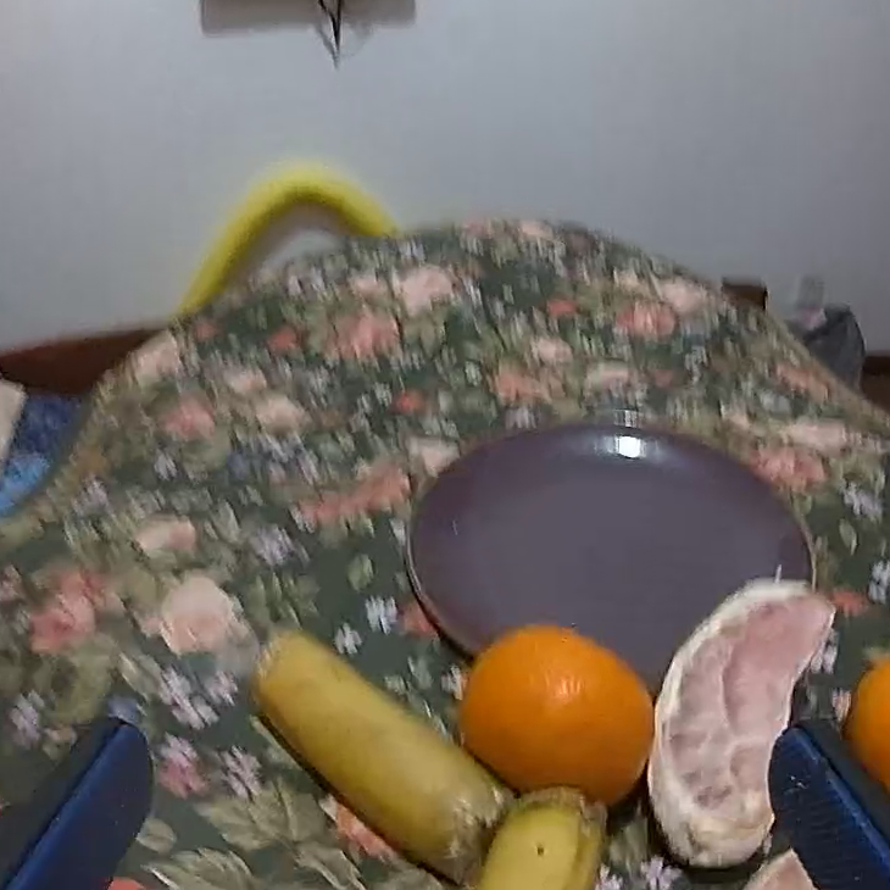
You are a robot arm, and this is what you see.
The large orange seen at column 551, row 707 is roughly 6.3 cm across.
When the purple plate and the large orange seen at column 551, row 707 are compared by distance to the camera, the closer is the large orange.
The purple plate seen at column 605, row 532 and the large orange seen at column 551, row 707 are 16.8 cm apart.
